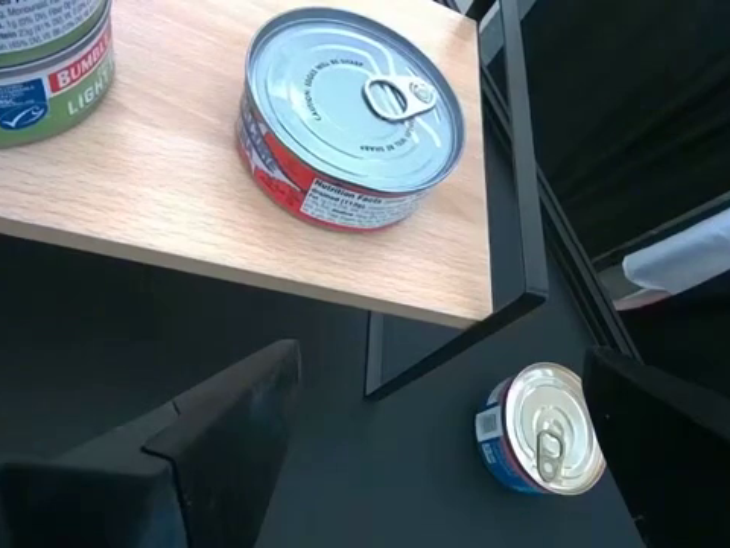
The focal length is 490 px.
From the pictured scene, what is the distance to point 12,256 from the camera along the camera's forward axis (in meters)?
0.285

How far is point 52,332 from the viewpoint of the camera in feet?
0.906

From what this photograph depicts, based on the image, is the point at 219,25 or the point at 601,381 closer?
the point at 601,381

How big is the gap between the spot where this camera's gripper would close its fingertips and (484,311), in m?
0.102

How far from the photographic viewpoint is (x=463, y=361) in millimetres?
363

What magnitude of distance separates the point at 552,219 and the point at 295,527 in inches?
13.24

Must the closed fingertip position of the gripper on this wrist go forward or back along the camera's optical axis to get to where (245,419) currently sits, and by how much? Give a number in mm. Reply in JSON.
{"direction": "back", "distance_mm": 31}

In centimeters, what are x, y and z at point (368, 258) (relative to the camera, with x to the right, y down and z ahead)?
(0.2, -0.6, 19.4)

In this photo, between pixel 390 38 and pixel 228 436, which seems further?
pixel 390 38

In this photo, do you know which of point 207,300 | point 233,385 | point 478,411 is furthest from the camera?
point 478,411

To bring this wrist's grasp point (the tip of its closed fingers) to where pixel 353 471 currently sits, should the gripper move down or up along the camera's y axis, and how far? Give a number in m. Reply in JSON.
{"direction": "down", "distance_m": 0.102}

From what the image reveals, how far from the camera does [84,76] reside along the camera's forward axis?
0.517 ft

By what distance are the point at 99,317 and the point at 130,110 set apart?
151mm

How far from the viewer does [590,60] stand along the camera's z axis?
1243mm

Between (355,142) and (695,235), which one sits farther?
(695,235)

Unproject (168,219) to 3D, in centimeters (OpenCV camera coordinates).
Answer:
(-6.6, -1.8, 17.0)

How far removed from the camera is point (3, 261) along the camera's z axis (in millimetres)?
282

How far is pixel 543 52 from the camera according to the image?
52.99 inches

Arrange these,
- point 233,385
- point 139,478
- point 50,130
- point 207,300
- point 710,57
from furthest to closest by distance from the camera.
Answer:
point 710,57, point 207,300, point 50,130, point 233,385, point 139,478

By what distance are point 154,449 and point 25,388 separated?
0.826ft

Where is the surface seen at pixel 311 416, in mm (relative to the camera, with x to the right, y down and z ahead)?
(-33, 88, 307)

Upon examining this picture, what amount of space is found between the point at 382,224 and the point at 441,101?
0.060 m

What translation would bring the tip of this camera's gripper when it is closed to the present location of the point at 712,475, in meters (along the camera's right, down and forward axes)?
(0.030, 0.009, -0.043)

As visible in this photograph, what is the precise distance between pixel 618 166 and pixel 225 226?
134.7 cm

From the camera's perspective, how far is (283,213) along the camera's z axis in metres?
0.187

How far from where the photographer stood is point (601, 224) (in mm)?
1382

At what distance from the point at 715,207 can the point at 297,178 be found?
124.1cm
